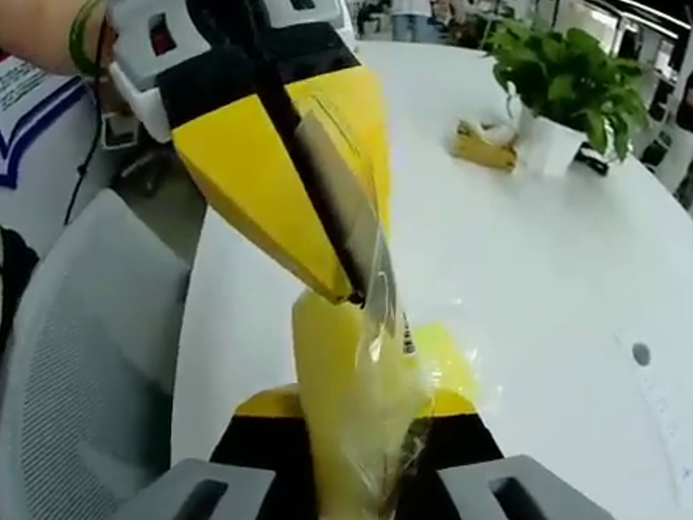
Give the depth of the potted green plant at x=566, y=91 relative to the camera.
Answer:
I'd say 38.9 centimetres.
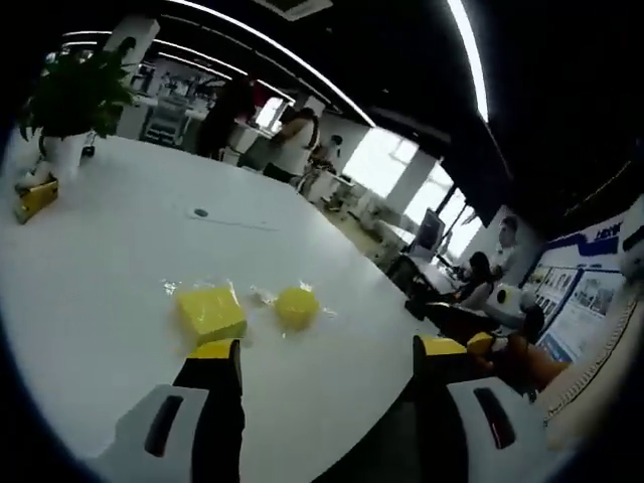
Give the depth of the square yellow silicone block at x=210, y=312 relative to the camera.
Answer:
I'd say 24.3 centimetres.
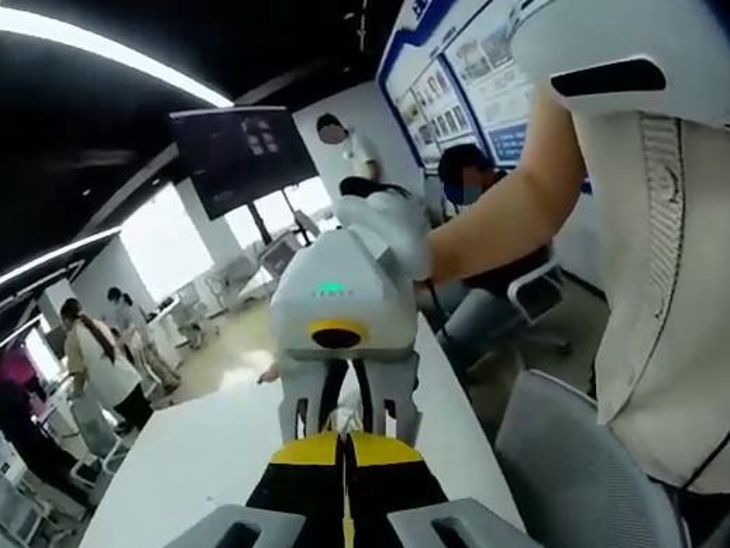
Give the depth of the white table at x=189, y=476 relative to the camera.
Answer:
I'd say 54.1 centimetres.
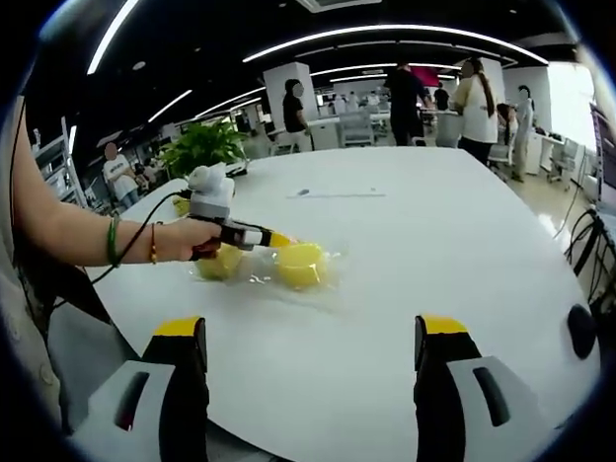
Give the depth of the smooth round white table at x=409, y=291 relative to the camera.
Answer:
I'd say 26.3 centimetres.
